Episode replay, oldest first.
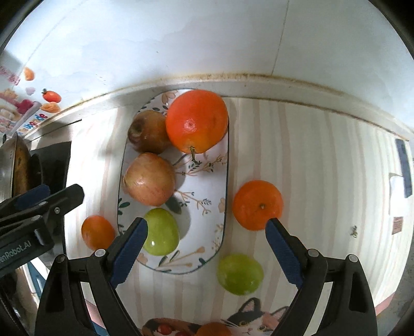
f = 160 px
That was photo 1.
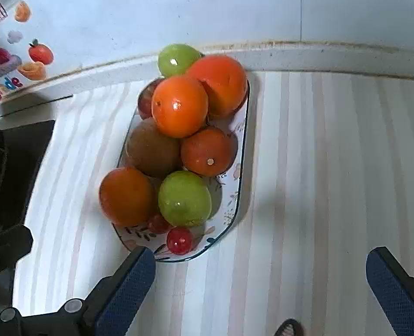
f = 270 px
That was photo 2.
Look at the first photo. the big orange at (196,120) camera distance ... 16.5 cm
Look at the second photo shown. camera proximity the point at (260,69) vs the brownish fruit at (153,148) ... the brownish fruit at (153,148)
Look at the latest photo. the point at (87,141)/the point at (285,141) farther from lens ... the point at (87,141)
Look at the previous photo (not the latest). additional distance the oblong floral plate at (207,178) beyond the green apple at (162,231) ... 5.0 cm
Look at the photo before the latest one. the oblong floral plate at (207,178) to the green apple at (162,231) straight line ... 9.4 cm
